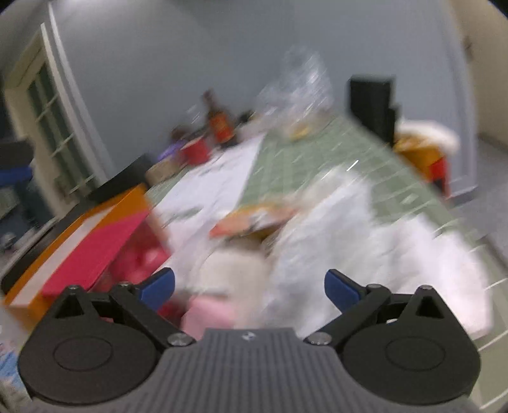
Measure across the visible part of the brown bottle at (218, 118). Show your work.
Actual size: about 8.0 cm
Edges: (208, 123), (227, 114)
Size in pixels = sqrt((227 - 208)^2 + (123 - 114)^2) = 21 px
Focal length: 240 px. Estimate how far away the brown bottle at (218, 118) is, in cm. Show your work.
Depth = focal length * actual size / size in pixels = 240 * 8.0 / 21 = 91.4 cm
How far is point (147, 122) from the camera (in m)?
1.061
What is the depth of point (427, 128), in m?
0.697
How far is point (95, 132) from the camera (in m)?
1.114
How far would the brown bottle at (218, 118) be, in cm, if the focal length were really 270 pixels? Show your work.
Depth = focal length * actual size / size in pixels = 270 * 8.0 / 21 = 102.9 cm
